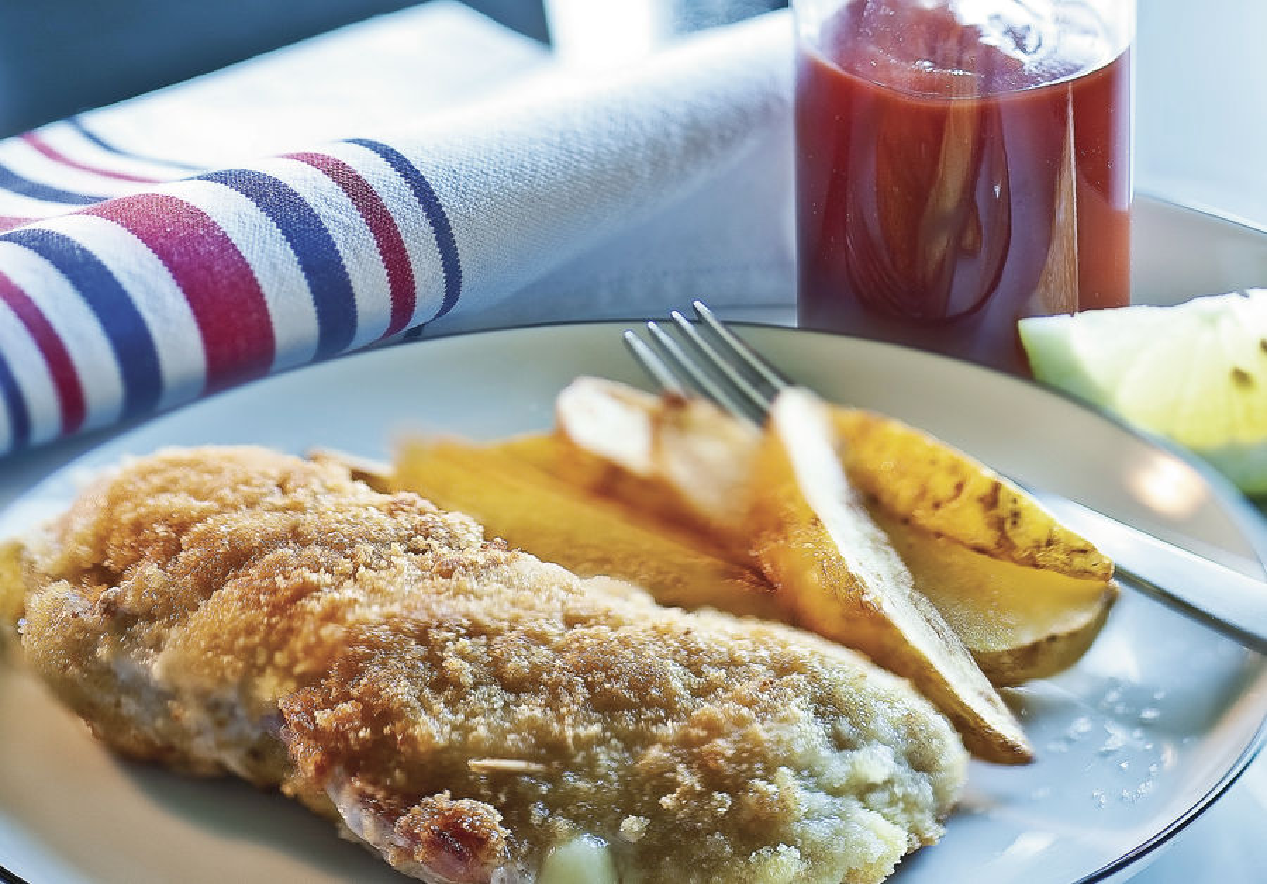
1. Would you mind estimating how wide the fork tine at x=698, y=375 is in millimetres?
4 mm
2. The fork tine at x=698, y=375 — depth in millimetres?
460 mm
